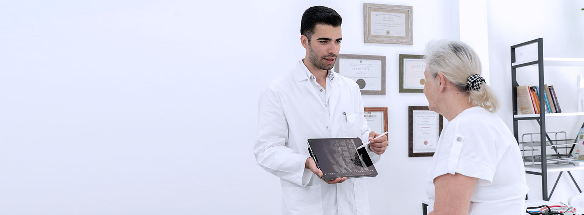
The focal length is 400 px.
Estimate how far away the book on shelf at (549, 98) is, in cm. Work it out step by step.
Opposite edges: (544, 84), (554, 113)
True span: about 23.1 cm
Apparent span = sqrt((554 - 544)^2 + (113 - 84)^2) = 31 px
Distance from the camera = focal length * true span / apparent span = 400 * 23.1 / 31 = 298.1 cm
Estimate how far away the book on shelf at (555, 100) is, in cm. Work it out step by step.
Opposite edges: (550, 85), (559, 112)
True span: about 21.9 cm
Apparent span = sqrt((559 - 550)^2 + (112 - 85)^2) = 28 px
Distance from the camera = focal length * true span / apparent span = 400 * 21.9 / 28 = 312.9 cm
